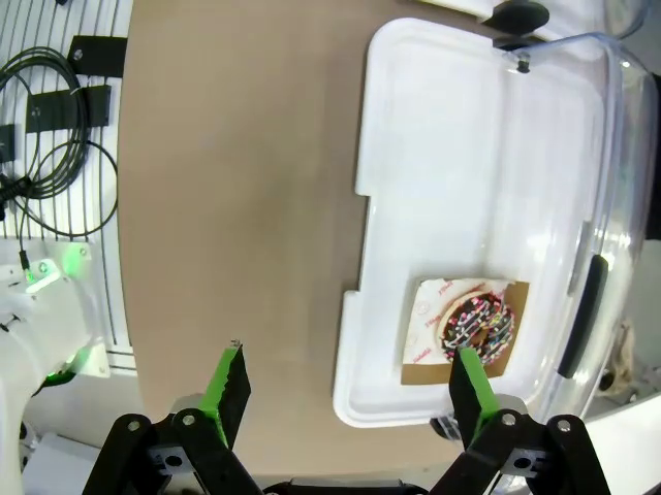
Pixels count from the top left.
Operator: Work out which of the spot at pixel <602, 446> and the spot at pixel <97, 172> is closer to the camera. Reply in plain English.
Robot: The spot at pixel <97, 172> is nearer.
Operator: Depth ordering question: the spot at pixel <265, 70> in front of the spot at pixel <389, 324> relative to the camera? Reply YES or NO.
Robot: YES
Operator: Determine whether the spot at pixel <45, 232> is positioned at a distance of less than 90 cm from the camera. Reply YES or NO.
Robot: YES
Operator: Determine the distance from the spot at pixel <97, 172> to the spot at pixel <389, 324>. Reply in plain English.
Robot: Close to 45.3 cm.
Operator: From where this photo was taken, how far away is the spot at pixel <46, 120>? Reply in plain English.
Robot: About 41.0 cm from the camera.
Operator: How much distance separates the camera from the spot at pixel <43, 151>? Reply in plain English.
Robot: About 43.0 cm from the camera.
